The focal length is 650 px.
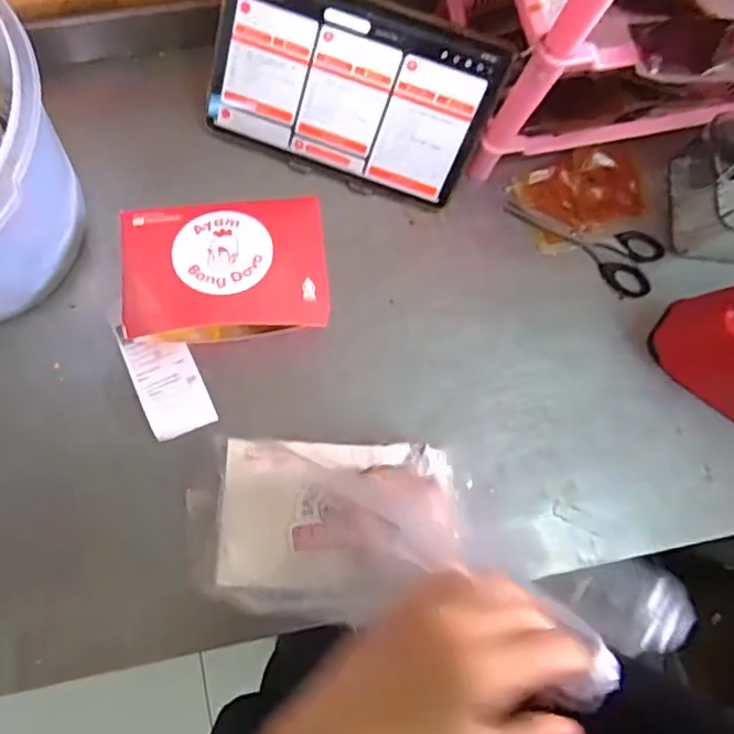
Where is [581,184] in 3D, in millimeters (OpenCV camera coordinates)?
(211, -185, 654)

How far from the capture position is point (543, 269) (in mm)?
654

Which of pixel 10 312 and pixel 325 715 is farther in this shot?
pixel 10 312

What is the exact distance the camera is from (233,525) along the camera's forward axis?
0.513 metres

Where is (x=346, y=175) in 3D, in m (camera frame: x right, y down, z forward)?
(-0.022, -0.193, 0.633)

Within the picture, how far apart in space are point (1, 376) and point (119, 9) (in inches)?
15.21

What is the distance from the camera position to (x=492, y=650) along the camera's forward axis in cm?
31.6

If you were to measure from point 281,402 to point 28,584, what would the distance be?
0.258 m

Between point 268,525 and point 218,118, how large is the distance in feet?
1.255

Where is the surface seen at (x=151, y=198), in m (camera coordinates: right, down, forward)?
(-0.212, -0.166, 0.608)

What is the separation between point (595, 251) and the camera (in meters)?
0.655

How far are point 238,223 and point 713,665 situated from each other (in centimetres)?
111.1

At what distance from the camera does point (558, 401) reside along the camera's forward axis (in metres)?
0.633

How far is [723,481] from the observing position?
2.076ft

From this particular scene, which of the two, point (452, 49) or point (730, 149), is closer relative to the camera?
point (452, 49)

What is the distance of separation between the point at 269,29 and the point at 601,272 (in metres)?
0.390

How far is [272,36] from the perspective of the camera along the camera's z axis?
0.547 metres

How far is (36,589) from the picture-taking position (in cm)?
54.2

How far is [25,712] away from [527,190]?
51.17 inches

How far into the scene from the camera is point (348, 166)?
62.1 centimetres

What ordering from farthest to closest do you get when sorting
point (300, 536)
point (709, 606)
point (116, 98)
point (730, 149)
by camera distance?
point (709, 606) > point (730, 149) > point (116, 98) > point (300, 536)

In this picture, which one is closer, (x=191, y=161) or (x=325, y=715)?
(x=325, y=715)

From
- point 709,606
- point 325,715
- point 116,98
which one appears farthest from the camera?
point 709,606
